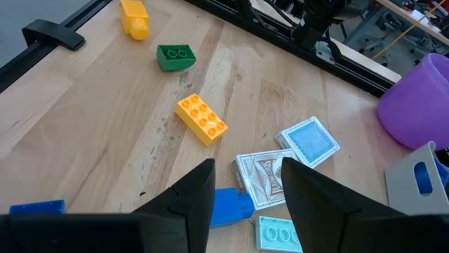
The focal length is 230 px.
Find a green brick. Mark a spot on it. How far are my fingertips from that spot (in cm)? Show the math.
Where the fingertips would meet: pixel (248, 165), depth ≈ 10.9 cm
Green brick: pixel (175, 57), depth ≈ 31.8 cm
Ahead = object depth - fingertip depth = 31.8 - 10.9 = 20.9 cm
Right of the fingertips ≈ -8.1 cm
Down from the fingertips ≈ -11.6 cm
Total distance = √(ahead² + right² + down²) = √(20.9² + (-8.1)² + (-11.6)²) = 25.2 cm
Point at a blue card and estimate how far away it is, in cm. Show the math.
Location: (309, 142)
Edges: (293, 125), (322, 161)
Span in pixels = √((322 - 293)² + (161 - 125)²) = 46 px
Physical span ≈ 6.5 cm
Depth = focal length × physical span / span in pixels = 230 × 6.5 / 46 = 32.5 cm
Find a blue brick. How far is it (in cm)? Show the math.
Location: (230, 206)
Edges: (230, 187), (232, 222)
Span in pixels = √((232 - 230)² + (222 - 187)²) = 35 px
Physical span ≈ 3.3 cm
Depth = focal length × physical span / span in pixels = 230 × 3.3 / 35 = 21.7 cm
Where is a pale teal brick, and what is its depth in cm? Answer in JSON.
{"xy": [279, 233], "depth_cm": 24.2}
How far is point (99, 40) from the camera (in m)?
0.308
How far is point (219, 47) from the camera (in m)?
0.407
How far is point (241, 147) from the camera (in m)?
0.303
